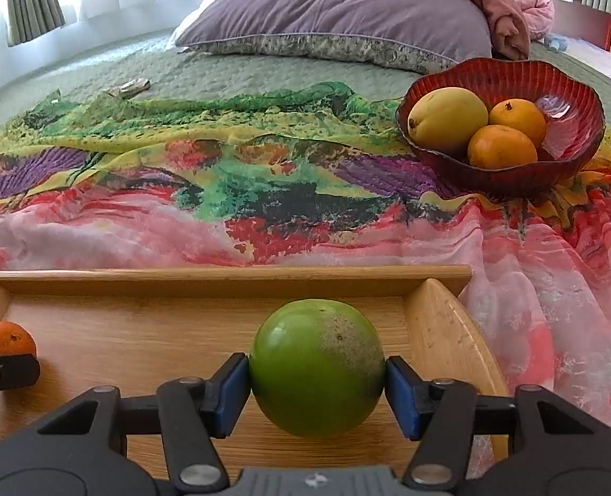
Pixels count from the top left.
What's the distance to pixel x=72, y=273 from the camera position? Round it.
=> 0.24 m
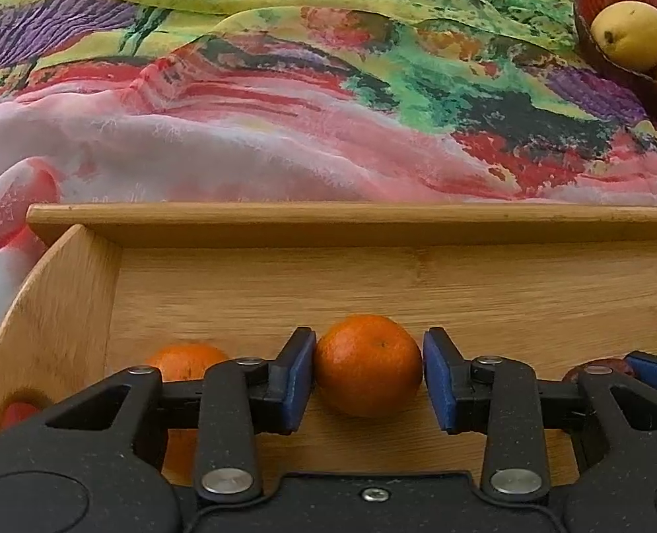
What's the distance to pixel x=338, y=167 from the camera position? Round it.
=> 0.23 m
